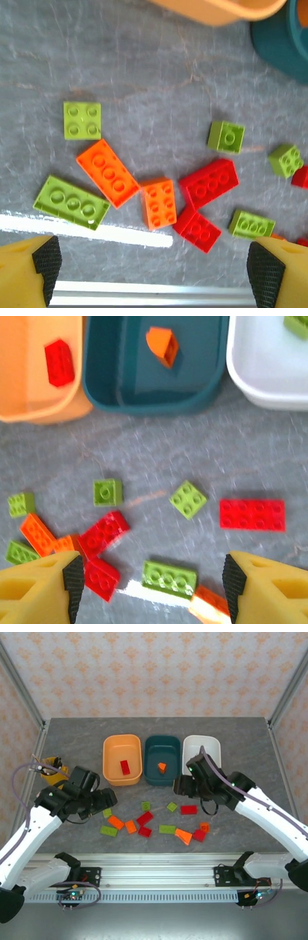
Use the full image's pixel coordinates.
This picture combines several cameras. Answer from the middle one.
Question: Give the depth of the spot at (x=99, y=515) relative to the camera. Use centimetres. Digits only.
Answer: 34.5

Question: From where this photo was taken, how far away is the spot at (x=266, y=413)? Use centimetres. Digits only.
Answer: 28.0

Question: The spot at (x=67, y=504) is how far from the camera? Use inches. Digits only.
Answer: 14.4

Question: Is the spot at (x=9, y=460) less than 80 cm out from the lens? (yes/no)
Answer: Yes.

